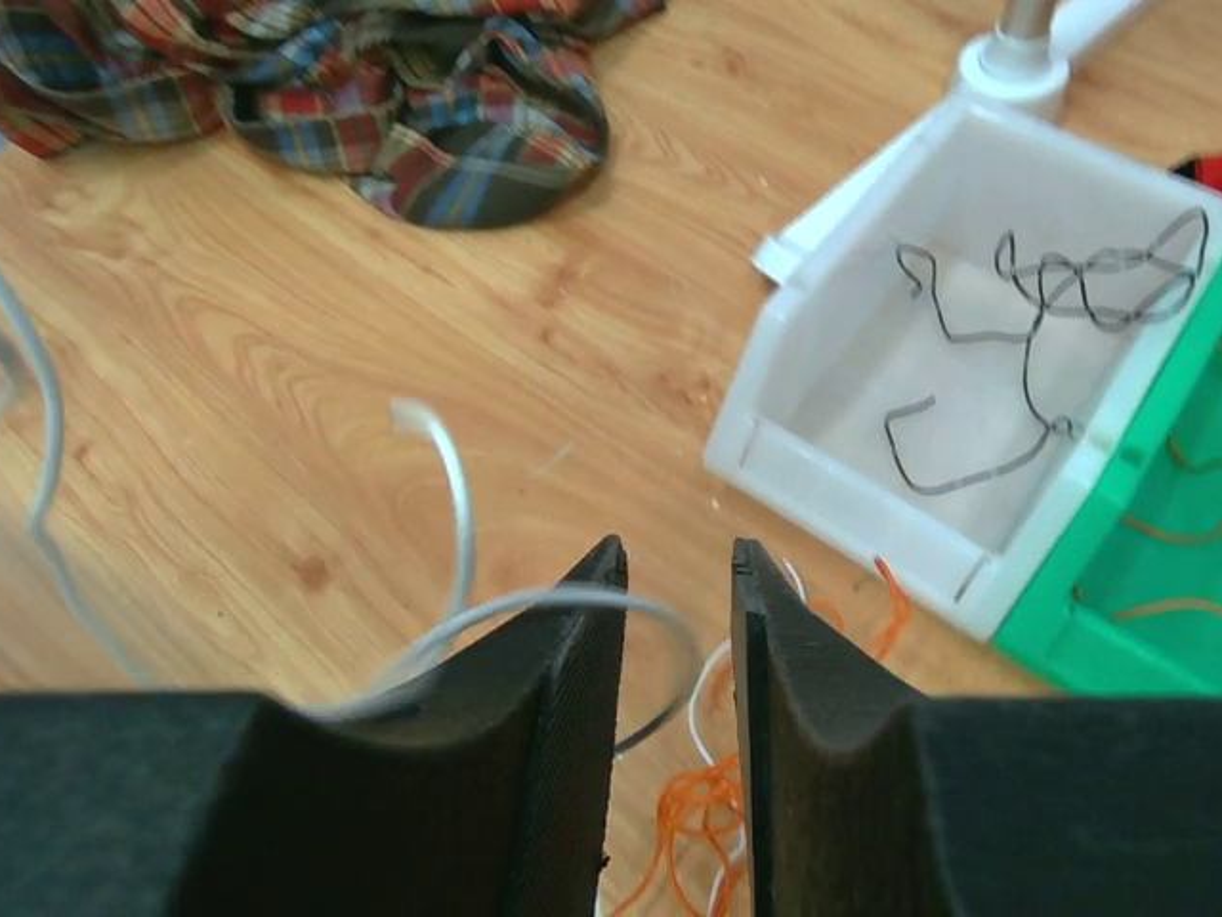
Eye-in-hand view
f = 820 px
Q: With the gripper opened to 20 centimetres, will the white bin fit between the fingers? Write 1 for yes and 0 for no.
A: 1
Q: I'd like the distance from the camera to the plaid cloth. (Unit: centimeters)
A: 41.6
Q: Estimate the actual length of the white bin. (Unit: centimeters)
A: 18.6
